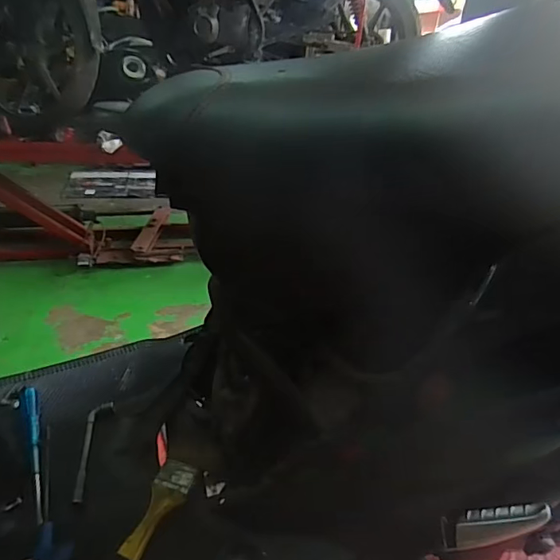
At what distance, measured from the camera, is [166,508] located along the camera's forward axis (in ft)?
1.688

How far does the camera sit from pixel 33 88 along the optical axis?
67.76 inches

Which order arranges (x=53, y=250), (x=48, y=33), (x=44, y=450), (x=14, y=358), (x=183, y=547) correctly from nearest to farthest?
(x=183, y=547)
(x=44, y=450)
(x=14, y=358)
(x=48, y=33)
(x=53, y=250)

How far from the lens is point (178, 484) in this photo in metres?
0.535

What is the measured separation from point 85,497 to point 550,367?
49.9cm

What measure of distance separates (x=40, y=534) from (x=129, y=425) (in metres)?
0.165

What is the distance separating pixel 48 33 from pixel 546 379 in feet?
6.090

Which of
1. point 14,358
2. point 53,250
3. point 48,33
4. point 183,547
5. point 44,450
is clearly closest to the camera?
point 183,547

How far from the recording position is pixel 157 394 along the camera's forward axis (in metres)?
0.672

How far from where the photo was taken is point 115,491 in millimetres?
545

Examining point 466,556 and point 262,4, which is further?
point 262,4

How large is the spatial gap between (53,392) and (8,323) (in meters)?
1.001

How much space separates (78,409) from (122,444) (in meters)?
0.088

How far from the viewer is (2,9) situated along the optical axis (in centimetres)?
169.0

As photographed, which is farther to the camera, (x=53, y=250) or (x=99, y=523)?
(x=53, y=250)

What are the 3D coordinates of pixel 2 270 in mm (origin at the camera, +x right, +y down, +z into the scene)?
(-1070, -34, 1835)

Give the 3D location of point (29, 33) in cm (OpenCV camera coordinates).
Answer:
(-90.3, -88.5, 173.3)

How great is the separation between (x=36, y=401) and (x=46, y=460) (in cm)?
10.1

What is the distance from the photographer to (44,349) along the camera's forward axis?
1.406 metres

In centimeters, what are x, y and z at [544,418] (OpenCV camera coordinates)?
(24.1, 12.7, 46.0)

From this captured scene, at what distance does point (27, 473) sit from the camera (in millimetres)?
559

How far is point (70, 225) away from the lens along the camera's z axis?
197.5 centimetres
